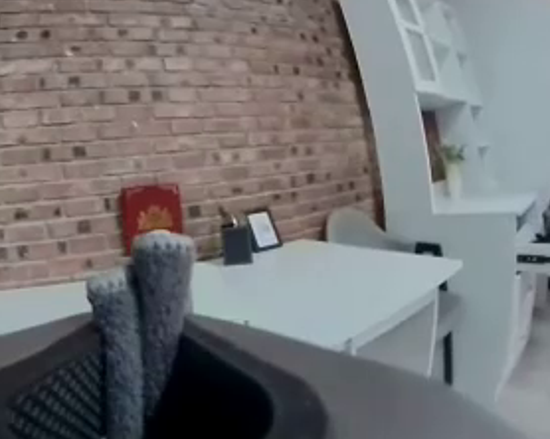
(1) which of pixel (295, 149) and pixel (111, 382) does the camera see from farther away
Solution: pixel (295, 149)
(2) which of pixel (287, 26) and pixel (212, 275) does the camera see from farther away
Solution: pixel (287, 26)
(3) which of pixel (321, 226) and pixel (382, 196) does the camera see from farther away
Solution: pixel (382, 196)
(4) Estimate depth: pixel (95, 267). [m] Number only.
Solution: 0.80
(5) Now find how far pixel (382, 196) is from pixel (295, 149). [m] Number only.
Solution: 0.63
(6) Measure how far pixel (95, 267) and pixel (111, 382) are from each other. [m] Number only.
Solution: 0.86
